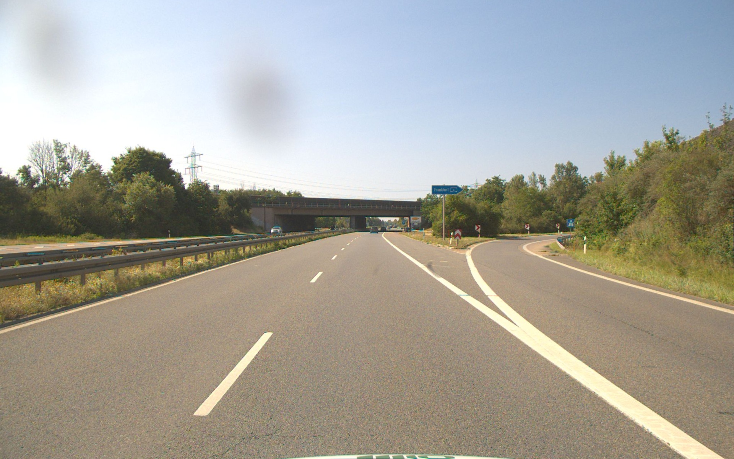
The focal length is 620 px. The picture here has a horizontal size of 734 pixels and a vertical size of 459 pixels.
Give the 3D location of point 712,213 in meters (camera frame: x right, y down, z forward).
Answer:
(11.96, -0.41, 21.74)

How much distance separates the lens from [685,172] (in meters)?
26.2

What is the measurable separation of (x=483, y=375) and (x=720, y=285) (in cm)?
1374

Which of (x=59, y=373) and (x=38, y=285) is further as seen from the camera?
(x=38, y=285)

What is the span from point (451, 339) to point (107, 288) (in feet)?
30.9

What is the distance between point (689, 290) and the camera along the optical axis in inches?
623

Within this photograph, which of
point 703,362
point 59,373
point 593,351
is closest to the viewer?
point 59,373

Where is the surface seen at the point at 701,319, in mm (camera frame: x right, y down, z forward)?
(5710, 1556, 10736)

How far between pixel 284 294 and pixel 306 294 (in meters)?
0.50

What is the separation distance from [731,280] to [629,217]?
25.4m

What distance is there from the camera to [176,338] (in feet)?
26.9

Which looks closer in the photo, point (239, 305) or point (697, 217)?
point (239, 305)

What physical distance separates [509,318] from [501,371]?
3919 mm

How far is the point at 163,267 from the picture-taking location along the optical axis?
65.4 feet

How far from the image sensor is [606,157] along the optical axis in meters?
55.5

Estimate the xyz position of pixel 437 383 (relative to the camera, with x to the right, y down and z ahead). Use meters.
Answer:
(0.64, 1.50, 6.16)

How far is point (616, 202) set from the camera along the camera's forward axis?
40.8m

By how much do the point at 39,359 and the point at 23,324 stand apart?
2702mm

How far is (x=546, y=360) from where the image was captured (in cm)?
723

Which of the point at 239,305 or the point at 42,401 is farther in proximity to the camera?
the point at 239,305

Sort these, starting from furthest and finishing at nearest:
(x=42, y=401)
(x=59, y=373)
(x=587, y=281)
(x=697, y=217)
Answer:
(x=697, y=217), (x=587, y=281), (x=59, y=373), (x=42, y=401)

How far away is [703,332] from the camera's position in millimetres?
9323

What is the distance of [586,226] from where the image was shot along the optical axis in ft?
164
